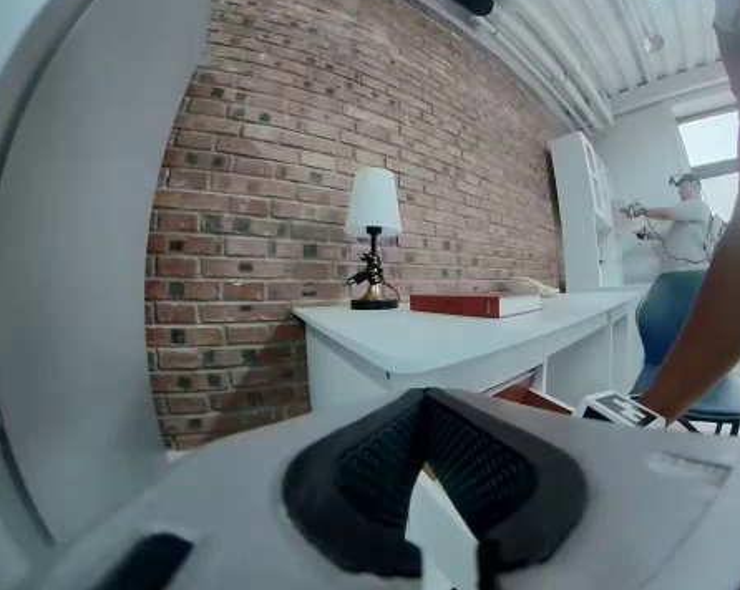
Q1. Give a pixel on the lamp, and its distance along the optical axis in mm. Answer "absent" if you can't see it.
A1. (372, 229), 636 millimeters

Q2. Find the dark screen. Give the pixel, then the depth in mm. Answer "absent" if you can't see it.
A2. absent

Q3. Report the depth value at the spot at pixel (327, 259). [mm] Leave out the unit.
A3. 776

